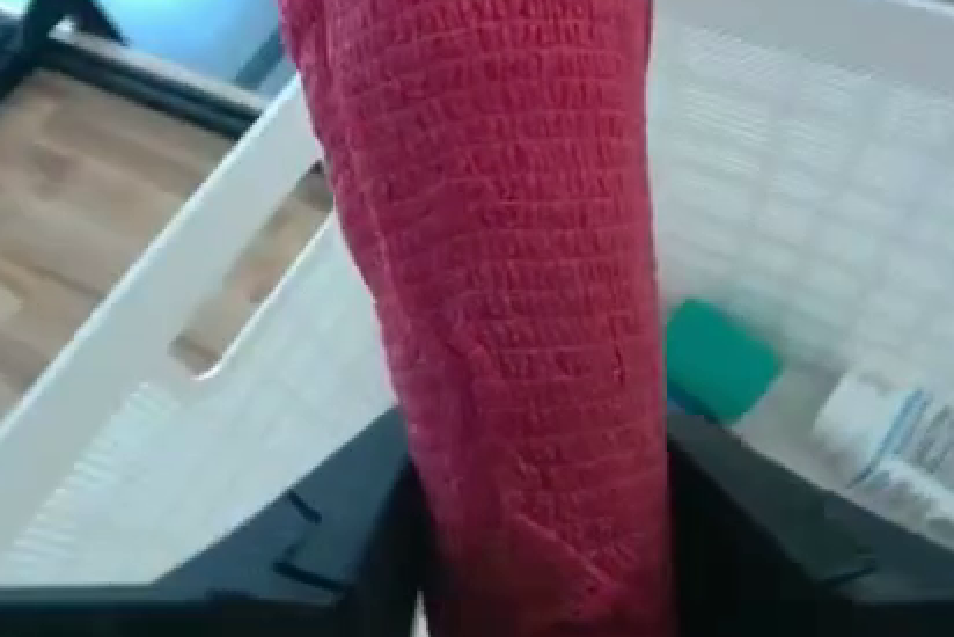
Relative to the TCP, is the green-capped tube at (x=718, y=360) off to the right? Yes
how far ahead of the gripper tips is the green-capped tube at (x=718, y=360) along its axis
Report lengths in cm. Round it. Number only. 21
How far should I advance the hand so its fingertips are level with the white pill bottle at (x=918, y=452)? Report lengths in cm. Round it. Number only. 17
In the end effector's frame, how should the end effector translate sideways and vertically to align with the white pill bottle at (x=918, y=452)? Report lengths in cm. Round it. right 16 and down 10
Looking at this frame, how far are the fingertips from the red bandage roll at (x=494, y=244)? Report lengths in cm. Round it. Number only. 5
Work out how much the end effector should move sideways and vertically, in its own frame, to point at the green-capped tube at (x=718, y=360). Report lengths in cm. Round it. right 9 and down 8
